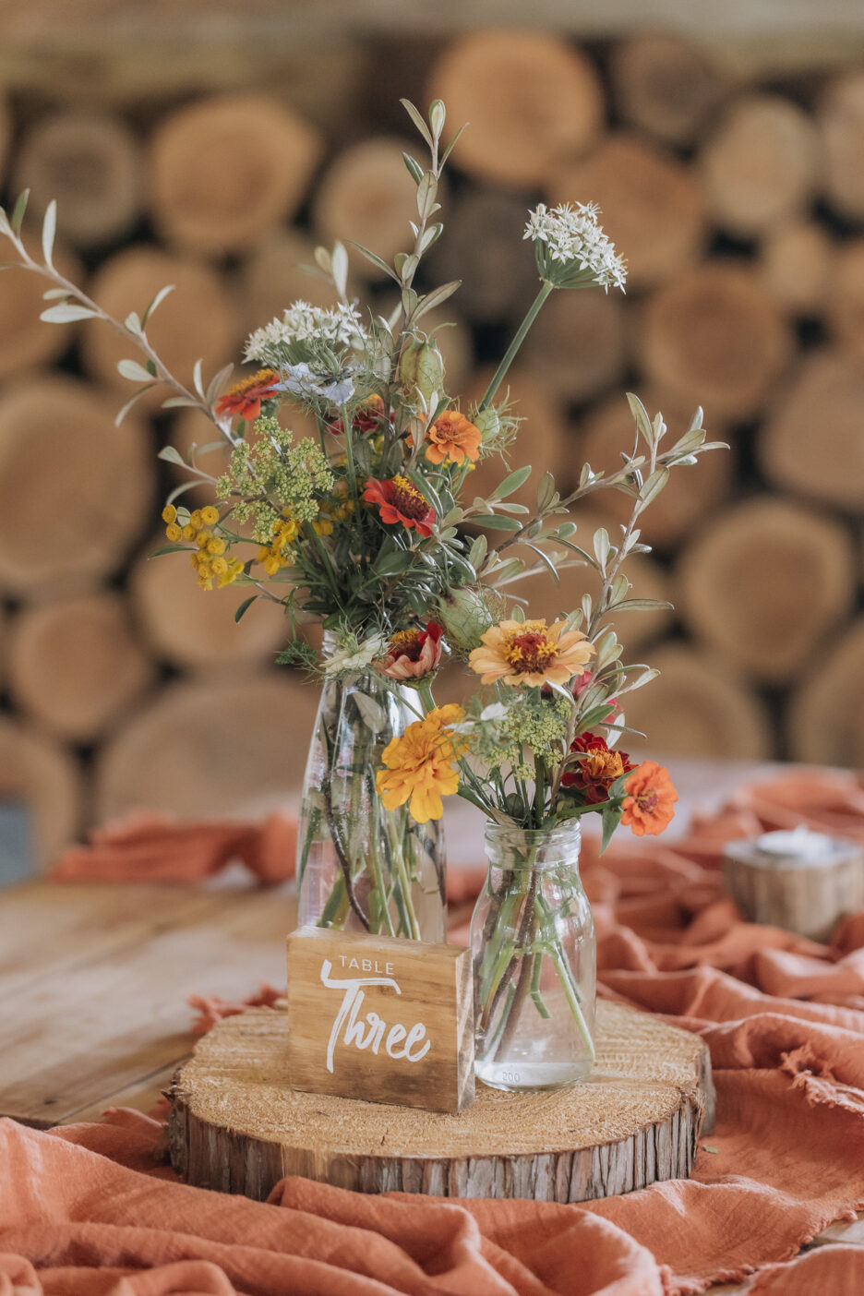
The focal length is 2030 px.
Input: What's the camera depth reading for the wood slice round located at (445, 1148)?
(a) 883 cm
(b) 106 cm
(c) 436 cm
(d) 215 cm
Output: (b)
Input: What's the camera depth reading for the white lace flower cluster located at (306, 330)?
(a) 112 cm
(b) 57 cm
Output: (a)
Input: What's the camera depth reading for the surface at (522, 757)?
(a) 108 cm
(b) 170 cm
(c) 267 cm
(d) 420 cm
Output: (a)
